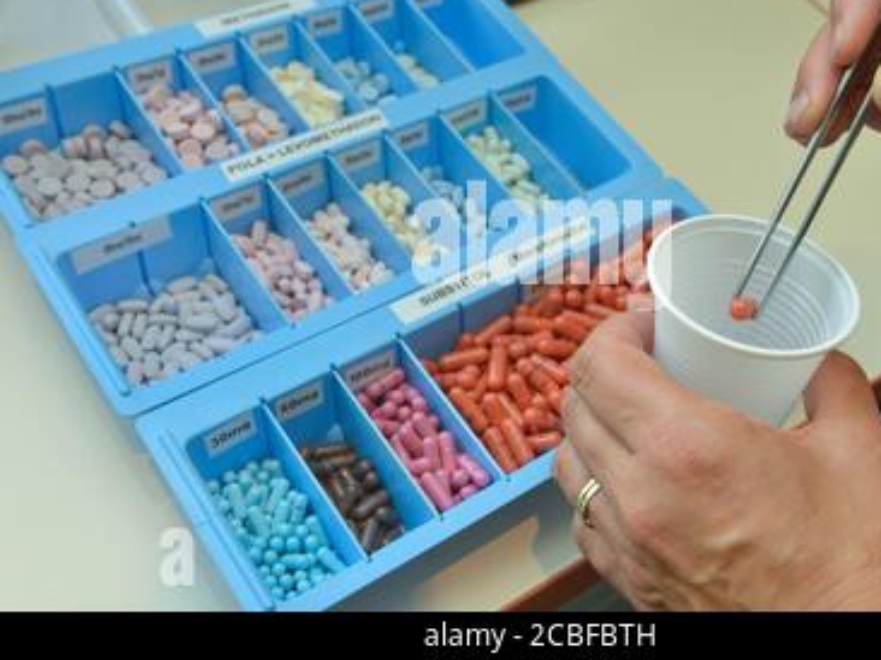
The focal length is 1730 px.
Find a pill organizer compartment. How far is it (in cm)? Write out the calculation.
Location: (150, 280)
Endpoints: (56, 266), (282, 316)
Size in pixels = √((282 - 56)² + (316 - 266)²) = 231 px
Actual size ≈ 8.8 cm
Depth = focal length · actual size / size in pixels = 1730 · 8.8 / 231 = 65.9 cm
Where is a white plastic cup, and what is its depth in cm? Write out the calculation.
Location: (757, 343)
Endpoints: (651, 254), (822, 360)
Size in pixels = √((822 - 651)² + (360 - 254)²) = 201 px
Actual size ≈ 6.3 cm
Depth = focal length · actual size / size in pixels = 1730 · 6.3 / 201 = 54.2 cm
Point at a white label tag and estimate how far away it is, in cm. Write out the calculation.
Location: (489, 273)
Endpoints: (395, 316), (588, 227)
Size in pixels = √((588 - 395)² + (316 - 227)²) = 213 px
Actual size ≈ 7.9 cm
Depth = focal length · actual size / size in pixels = 1730 · 7.9 / 213 = 64.2 cm
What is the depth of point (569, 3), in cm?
79.5
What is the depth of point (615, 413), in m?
0.526
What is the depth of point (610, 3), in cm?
79.9
